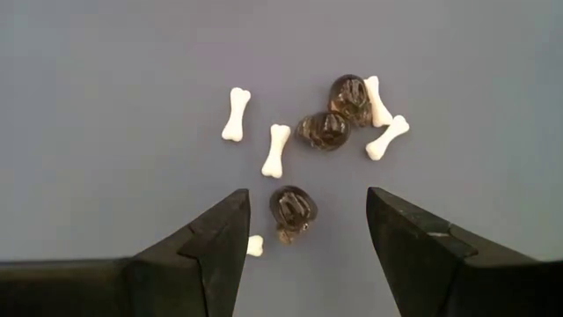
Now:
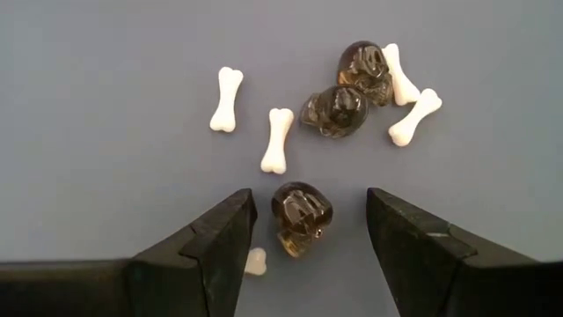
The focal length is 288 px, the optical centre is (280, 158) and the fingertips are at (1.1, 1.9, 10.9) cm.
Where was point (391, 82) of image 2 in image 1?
[370, 109]
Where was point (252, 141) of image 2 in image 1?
[255, 149]
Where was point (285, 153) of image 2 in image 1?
[282, 161]
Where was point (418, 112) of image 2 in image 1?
[390, 133]
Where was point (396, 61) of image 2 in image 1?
[375, 91]
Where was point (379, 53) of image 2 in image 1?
[362, 85]
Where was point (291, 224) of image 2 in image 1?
[284, 219]
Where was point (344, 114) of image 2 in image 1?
[331, 135]
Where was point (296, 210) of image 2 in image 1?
[288, 209]
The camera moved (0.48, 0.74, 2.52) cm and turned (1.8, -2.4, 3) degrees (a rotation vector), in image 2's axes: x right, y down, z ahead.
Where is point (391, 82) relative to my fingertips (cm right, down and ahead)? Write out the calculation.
Match in image 1: (370, 109)
Lens distortion: small
Without the rotation = (370, 109) rotated by (-1.8, 2.4, -3) degrees = (380, 113)
Disparity in y = 113 - 82 = 31 px
Pixels from centre = 113 - 158 = -45 px
Depth = (focal length × move down - pixels from centre × move ahead) / disparity = (288 × 0.74 - (-45) × 2.52) / 31 = (213.12 - (-113.4)) / 31 = 326.52 / 31 = 10.5 cm
Right of the camera = (x - centre x) × depth / focal length = (391 - 280) × 10.5 / 288 = 4.0 cm
Down from the camera = (y - centre y) × depth / focal length = (82 - 158) × 10.5 / 288 = -2.8 cm
From the fingertips = (right, down, depth) - fingertips = (4.0, -2.8, 10.5) - (1.1, 1.9, 10.9) = (2.9, -4.7, -0.4) cm
Between the fingers? no
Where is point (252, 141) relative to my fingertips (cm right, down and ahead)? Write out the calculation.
Match in image 1: (255, 149)
Lens distortion: small
Without the rotation = (255, 149) rotated by (-1.8, 2.4, -3) degrees = (267, 159)
Disparity in y = 159 - 141 = 18 px
Pixels from centre = 159 - 158 = 1 px
Depth = (focal length × move down - pixels from centre × move ahead) / disparity = (288 × 0.74 - 1 × 2.52) / 18 = (213.12 - 2.52) / 18 = 210.6 / 18 = 11.7 cm
Right of the camera = (x - centre x) × depth / focal length = (252 - 280) × 11.7 / 288 = -1.1 cm
Down from the camera = (y - centre y) × depth / focal length = (141 - 158) × 11.7 / 288 = -0.7 cm
From the fingertips = (right, down, depth) - fingertips = (-1.1, -0.7, 11.7) - (1.1, 1.9, 10.9) = (-2.2, -2.6, 0.8) cm
Between the fingers? no
